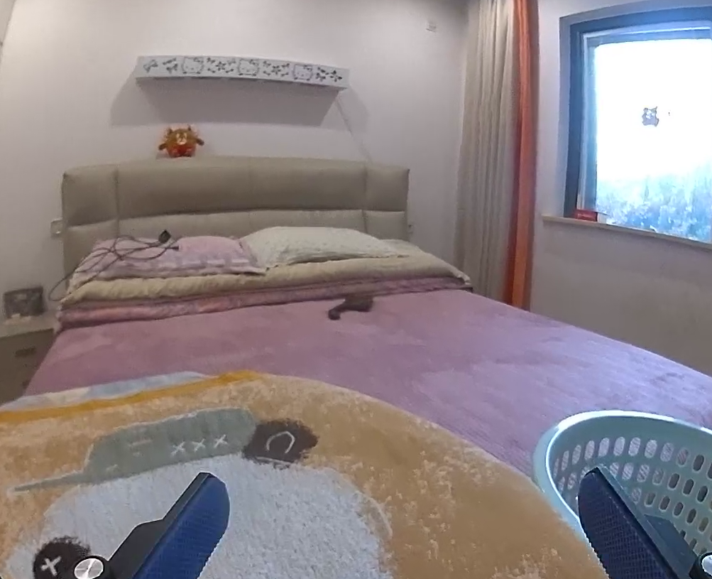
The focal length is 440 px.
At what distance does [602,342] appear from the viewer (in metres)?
1.243

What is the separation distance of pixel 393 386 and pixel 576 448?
1.760ft

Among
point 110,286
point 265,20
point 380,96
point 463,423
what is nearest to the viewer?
point 463,423

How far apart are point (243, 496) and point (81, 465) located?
132mm

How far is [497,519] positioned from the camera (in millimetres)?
219

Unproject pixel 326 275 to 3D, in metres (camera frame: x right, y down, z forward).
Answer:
(-0.115, -0.057, 1.725)

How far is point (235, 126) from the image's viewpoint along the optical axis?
7.147ft

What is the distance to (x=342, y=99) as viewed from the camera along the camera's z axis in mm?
2417

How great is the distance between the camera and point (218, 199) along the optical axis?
6.688 ft

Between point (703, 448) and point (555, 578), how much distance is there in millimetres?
316

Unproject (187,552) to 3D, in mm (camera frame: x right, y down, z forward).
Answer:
(-40, 57, 80)

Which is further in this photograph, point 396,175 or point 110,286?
point 396,175

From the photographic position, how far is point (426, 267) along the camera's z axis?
6.400 ft

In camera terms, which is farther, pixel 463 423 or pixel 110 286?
pixel 110 286

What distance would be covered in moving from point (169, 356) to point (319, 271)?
31.41 inches

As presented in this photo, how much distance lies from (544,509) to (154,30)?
2.551 meters

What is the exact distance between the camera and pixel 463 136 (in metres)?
2.722

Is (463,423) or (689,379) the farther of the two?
(689,379)

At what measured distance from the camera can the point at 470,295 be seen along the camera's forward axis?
74.20 inches

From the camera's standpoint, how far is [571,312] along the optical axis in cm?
212.3

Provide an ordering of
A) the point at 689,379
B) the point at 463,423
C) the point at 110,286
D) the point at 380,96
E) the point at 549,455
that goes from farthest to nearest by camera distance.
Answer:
the point at 380,96 → the point at 110,286 → the point at 689,379 → the point at 463,423 → the point at 549,455

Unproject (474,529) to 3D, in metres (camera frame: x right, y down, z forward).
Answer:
(0.065, 0.134, 0.212)

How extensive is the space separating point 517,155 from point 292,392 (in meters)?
2.316
